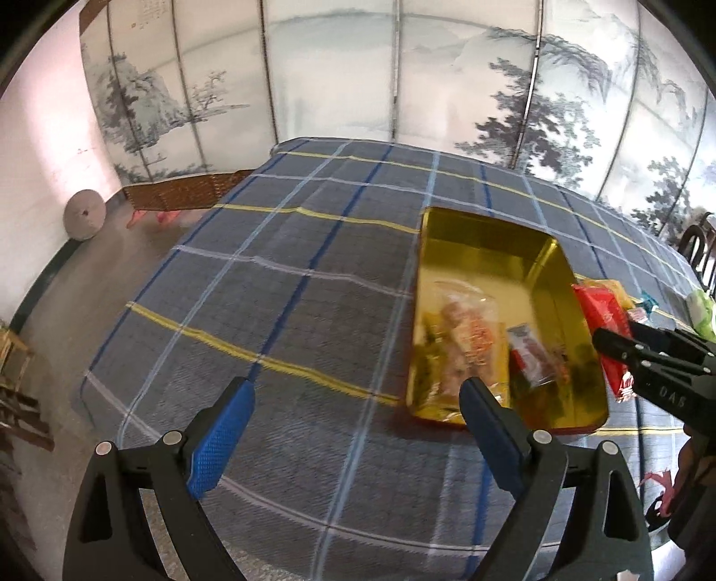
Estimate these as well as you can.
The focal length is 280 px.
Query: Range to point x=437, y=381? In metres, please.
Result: ~0.158 m
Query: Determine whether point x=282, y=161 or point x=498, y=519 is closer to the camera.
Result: point x=498, y=519
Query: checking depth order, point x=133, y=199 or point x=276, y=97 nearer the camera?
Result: point x=276, y=97
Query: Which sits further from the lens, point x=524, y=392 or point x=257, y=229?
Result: point x=257, y=229
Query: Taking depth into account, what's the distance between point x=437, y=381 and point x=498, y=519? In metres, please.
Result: ~0.127 m
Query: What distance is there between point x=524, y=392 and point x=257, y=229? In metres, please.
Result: ~0.358 m
